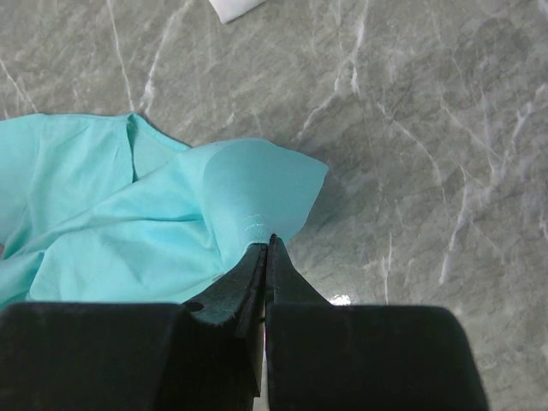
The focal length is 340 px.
pixel of the teal-green cloth ... (129, 215)
point (208, 99) z distance from camera ... 33.6 cm.
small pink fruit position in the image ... Not in frame.
